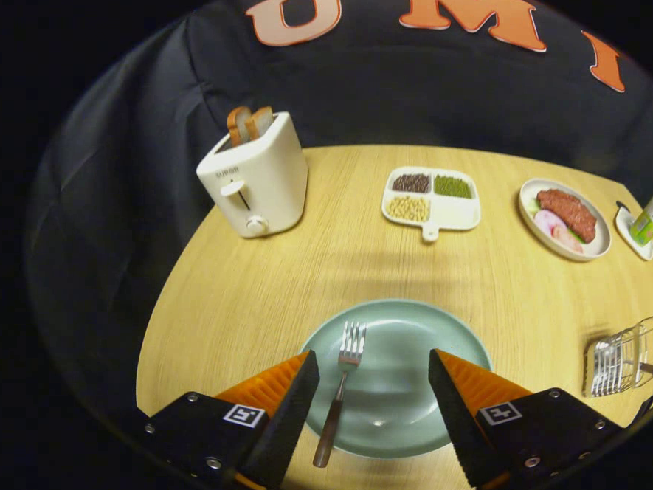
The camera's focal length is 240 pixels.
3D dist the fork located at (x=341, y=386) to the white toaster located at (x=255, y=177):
32 centimeters
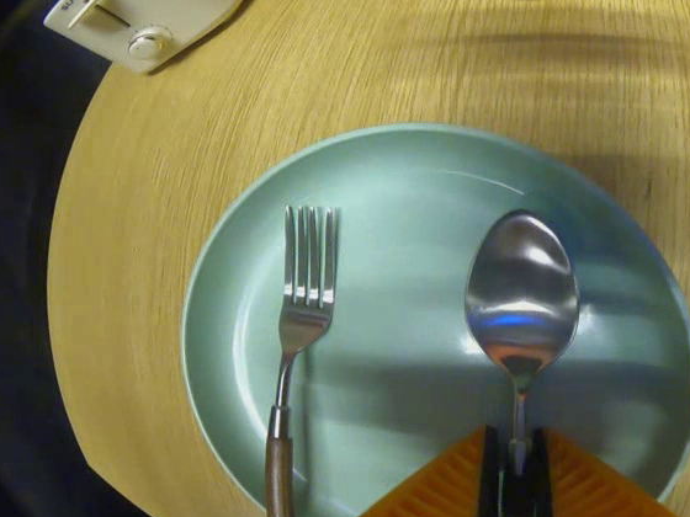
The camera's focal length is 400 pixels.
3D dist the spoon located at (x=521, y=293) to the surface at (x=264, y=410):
14 centimeters
